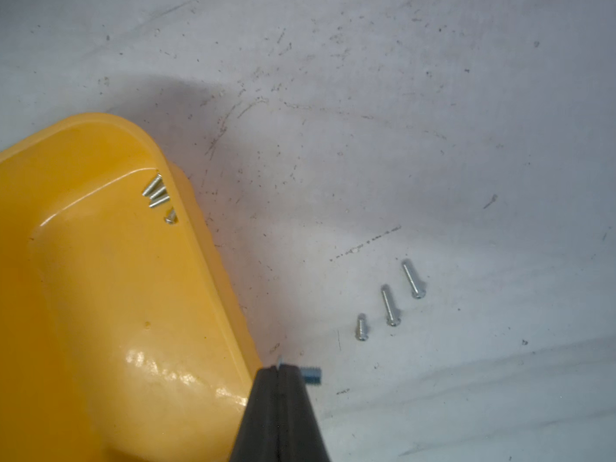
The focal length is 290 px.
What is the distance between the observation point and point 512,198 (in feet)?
0.72

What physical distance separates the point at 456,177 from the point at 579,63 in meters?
0.11

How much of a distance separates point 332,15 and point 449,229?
0.559ft

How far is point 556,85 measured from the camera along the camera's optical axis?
22.1 centimetres

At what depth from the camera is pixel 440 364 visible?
22.1cm

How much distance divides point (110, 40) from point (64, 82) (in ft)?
0.17

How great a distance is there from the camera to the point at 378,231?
0.22m

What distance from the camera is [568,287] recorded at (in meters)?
0.22

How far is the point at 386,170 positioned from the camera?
0.22 meters

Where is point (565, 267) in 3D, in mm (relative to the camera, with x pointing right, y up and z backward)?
(173, -23, -221)

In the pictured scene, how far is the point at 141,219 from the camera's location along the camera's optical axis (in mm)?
214

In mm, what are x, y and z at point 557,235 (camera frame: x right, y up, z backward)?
(168, -2, -221)

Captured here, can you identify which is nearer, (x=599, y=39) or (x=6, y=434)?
(x=6, y=434)

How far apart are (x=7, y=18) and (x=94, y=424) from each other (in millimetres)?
320

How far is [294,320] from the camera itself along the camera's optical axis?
0.715 feet

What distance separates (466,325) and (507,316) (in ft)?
0.09

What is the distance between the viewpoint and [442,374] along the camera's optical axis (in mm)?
221

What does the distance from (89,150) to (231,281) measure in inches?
4.99

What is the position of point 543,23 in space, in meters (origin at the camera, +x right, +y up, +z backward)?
(0.164, 0.137, -0.220)
